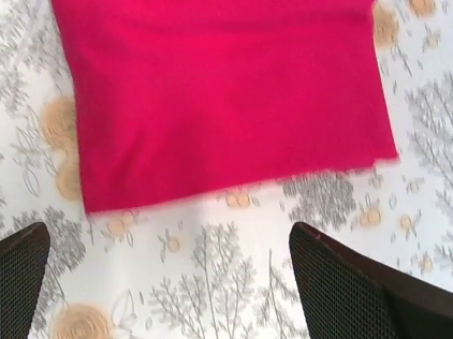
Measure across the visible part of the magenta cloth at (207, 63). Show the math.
True size ≈ 21.9 cm
Opposite edges: (69, 63), (376, 63)
Size in the image = 376 - 69 = 307 px
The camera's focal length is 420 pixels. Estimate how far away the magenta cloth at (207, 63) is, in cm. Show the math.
Distance from the camera = focal length · true size / size in the image = 420 · 21.9 / 307 = 30.0 cm
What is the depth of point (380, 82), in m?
0.305
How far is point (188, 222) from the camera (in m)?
0.300
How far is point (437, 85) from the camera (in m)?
0.313
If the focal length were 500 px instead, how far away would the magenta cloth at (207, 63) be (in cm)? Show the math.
Distance from the camera = focal length · true size / size in the image = 500 · 21.9 / 307 = 35.7 cm
